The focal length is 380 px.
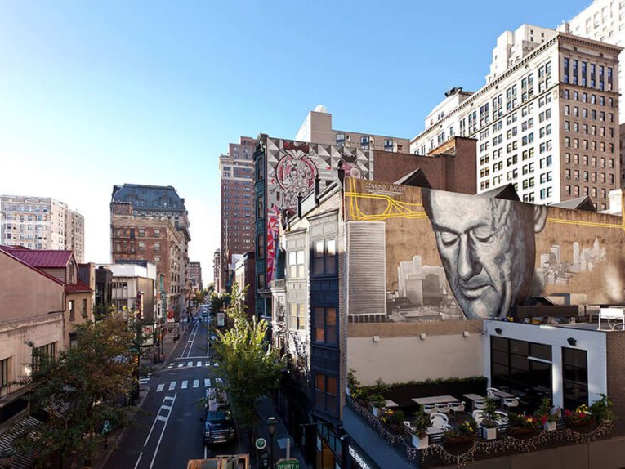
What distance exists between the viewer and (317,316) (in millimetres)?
20902

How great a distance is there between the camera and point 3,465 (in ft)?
48.1

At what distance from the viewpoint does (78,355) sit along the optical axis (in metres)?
17.3

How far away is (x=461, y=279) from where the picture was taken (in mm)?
20816

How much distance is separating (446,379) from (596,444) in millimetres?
6510

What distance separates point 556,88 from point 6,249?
94233 mm

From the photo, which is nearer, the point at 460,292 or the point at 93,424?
the point at 93,424

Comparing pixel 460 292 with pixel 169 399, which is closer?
pixel 460 292

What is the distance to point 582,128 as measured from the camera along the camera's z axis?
264ft

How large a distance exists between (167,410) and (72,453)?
48.5ft

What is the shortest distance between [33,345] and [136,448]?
987 centimetres

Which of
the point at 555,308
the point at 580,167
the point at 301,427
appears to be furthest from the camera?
the point at 580,167

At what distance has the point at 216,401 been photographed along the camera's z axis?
28.0 m

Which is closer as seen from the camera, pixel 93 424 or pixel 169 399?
pixel 93 424

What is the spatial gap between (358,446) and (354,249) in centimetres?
875

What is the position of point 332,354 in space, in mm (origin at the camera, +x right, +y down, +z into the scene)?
(1036, 6113, 19403)

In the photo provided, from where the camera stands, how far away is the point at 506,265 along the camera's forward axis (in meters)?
22.1

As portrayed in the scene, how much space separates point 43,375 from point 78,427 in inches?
123

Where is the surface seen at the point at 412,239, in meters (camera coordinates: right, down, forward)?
(5.16, 0.28, 19.78)

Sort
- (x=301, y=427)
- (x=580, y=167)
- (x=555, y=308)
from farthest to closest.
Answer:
(x=580, y=167) → (x=301, y=427) → (x=555, y=308)

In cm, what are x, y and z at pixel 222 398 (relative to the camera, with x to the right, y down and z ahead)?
(-639, 1163, 2680)

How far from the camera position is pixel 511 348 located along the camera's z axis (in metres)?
19.0

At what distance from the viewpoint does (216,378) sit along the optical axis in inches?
1507
